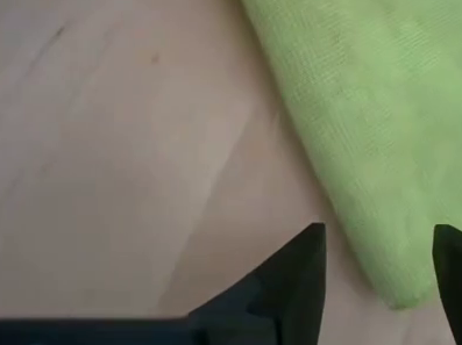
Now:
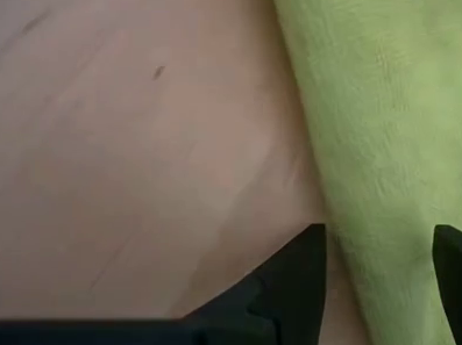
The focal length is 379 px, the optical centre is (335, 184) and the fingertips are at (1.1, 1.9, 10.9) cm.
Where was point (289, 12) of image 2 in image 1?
[252, 3]
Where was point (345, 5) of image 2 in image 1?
out of view
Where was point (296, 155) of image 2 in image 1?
[273, 113]
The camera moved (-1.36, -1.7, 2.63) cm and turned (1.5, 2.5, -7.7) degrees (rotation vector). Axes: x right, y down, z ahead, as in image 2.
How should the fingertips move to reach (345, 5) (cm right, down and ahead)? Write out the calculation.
Same point in image 1: out of view, so can't triangulate
Depth ≈ 10.3 cm
Right of the camera = (x − centre x) × depth / focal length = (345 − 335) × 10.3 / 379 = 0.3 cm
Down from the camera = (y − centre y) × depth / focal length = (5 − 184) × 10.3 / 379 = -4.9 cm
Offset = (right, down, depth) − fingertips = (0.3, -4.9, 10.3) − (1.1, 1.9, 10.9) = (-0.8, -6.8, -0.6) cm
Between the fingers? no
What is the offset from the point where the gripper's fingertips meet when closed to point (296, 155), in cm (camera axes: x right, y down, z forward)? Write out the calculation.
Same point in image 1: (273, 113)
Lens distortion: small
With the camera's turn undone = (273, 113) rotated by (-1.5, -2.5, 7.7) degrees = (266, 114)
Shift in y = 114 − 155 = -41 px
Pixels from centre = 114 − 184 = -70 px
Depth = (focal length × move down − pixels from centre × move ahead) / shift = (379 × (-1.7) − (-70) × 2.63) / (-41) = (-644.3 − (-184.1)) / (-41) = -460.2 / (-41) = 11.2 cm
Right of the camera = (x − centre x) × depth / focal length = (296 − 335) × 11.2 / 379 = -1.2 cm
Down from the camera = (y − centre y) × depth / focal length = (155 − 184) × 11.2 / 379 = -0.9 cm
Offset = (right, down, depth) − fingertips = (-1.2, -0.9, 11.2) − (1.1, 1.9, 10.9) = (-2.3, -2.8, 0.3) cm
Between the fingers? no
